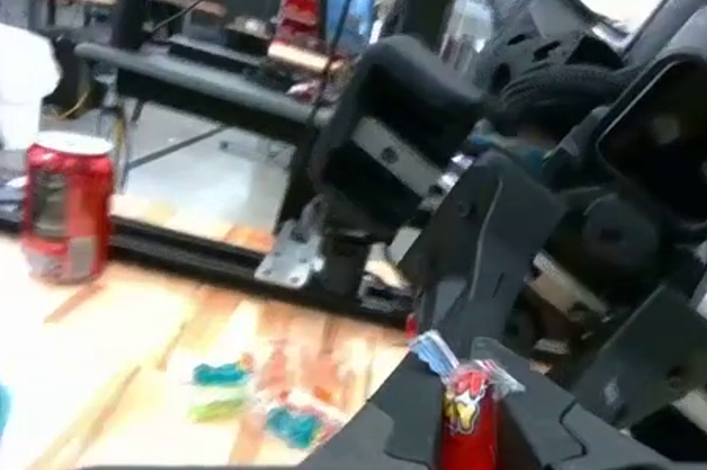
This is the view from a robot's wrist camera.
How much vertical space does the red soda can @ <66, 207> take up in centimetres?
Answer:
12.0
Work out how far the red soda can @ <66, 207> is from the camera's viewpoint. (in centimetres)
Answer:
42.5
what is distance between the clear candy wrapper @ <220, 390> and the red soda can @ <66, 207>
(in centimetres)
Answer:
21.3
